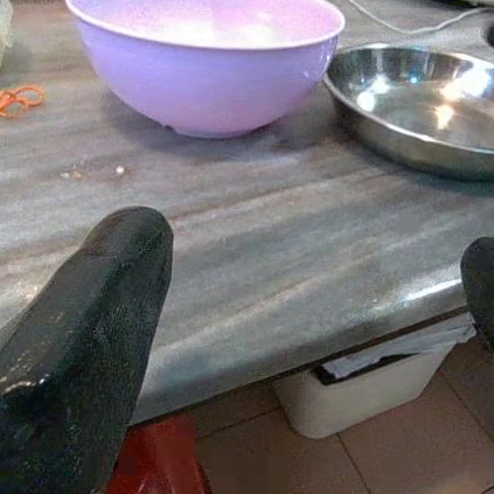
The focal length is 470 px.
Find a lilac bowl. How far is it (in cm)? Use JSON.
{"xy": [213, 55], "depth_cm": 20.7}
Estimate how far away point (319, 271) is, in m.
0.20
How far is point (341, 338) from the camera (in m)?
0.17
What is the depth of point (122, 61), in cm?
22.2
